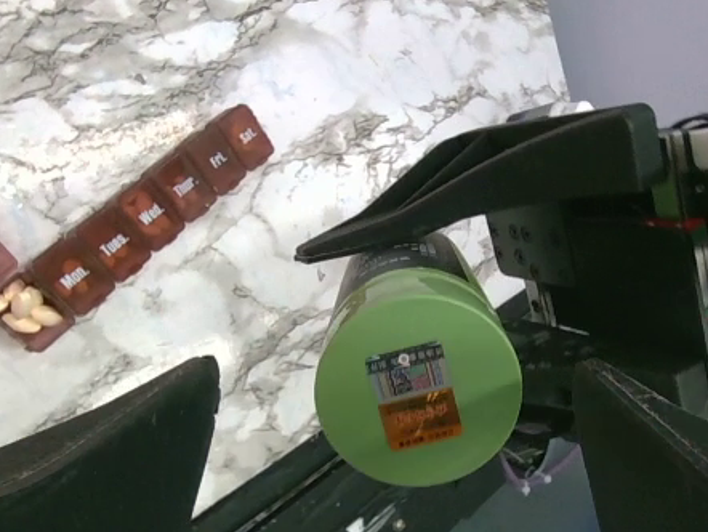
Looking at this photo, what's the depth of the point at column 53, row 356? That's 376 mm.
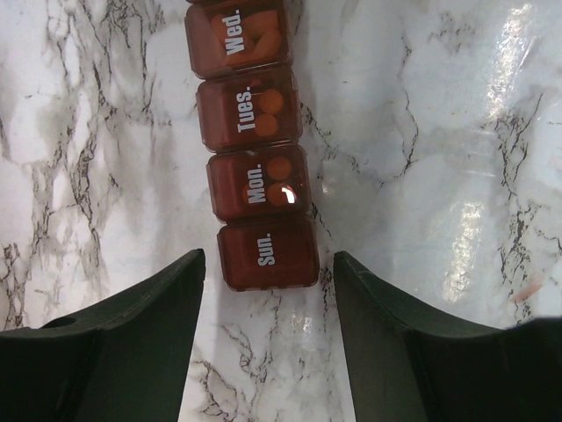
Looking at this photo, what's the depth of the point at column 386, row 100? That's 140 mm.
